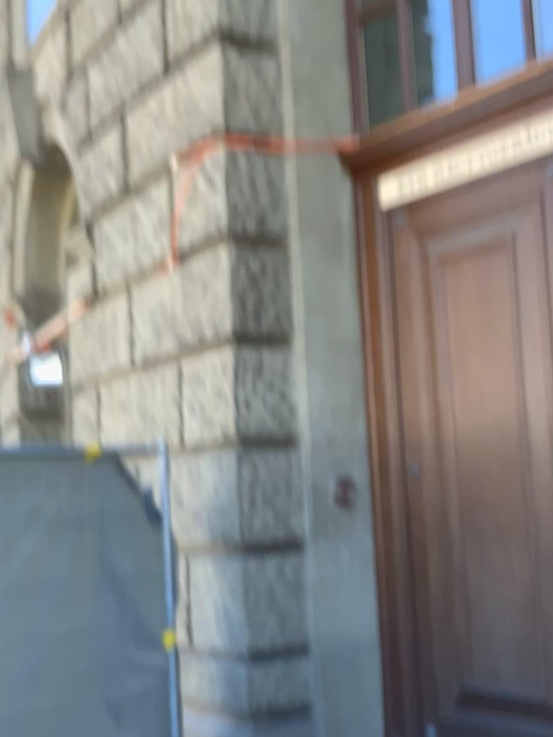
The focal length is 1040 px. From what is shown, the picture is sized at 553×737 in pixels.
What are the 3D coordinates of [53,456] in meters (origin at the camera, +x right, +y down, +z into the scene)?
(-1.00, 0.40, 4.72)

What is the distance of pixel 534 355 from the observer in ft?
15.2

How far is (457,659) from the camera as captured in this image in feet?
16.0

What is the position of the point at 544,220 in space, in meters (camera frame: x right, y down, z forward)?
(1.19, -0.65, 4.58)

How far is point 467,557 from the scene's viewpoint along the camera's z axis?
4.85 m

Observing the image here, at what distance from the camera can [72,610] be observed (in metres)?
4.78

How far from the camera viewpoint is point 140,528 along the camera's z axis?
4.93 m

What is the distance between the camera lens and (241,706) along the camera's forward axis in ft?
16.1

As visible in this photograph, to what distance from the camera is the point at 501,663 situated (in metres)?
4.67

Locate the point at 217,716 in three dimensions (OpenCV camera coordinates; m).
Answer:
(-0.28, 1.67, 4.96)

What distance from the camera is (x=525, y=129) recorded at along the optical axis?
183 inches

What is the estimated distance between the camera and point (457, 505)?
4.90 m
